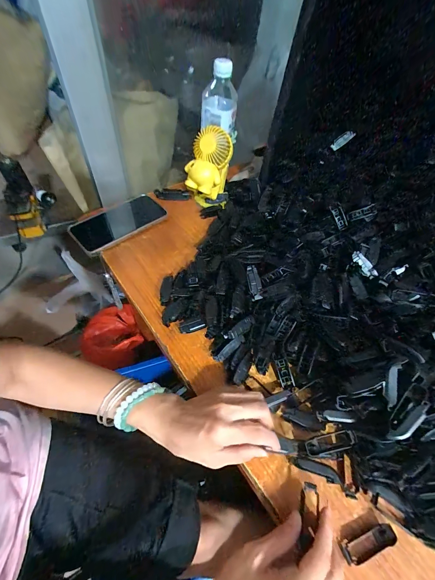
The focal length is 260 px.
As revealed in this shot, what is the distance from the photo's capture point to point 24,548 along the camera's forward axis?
0.295 m

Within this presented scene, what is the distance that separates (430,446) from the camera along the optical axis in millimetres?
270

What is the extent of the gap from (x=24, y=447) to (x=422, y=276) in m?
0.602

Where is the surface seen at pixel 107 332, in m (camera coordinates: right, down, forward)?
(-0.375, 0.145, 0.877)

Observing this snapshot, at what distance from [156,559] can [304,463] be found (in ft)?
0.840

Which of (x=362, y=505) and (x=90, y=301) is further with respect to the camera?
(x=90, y=301)

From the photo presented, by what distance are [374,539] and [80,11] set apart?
0.678m

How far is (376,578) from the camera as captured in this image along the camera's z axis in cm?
24.3

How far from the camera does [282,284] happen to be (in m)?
0.354

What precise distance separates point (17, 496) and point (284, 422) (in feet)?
1.099

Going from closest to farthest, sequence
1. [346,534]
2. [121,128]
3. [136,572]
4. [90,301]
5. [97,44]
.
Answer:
[346,534] → [136,572] → [97,44] → [121,128] → [90,301]

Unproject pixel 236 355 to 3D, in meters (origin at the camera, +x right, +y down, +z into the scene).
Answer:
(0.025, 0.087, 0.341)

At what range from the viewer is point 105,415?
30.6cm

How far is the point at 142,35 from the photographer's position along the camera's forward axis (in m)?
0.413

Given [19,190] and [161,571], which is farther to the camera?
[19,190]

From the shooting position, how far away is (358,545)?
0.832 feet

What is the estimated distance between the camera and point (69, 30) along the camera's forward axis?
0.395m

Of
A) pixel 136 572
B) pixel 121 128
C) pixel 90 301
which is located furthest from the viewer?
pixel 90 301

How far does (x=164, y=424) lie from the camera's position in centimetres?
27.9

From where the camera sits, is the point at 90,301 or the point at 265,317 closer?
the point at 265,317

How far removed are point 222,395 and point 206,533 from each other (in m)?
0.271

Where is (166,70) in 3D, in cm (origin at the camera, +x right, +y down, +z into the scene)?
(-11.2, -48.5, 56.9)

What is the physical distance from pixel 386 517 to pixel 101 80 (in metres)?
0.788
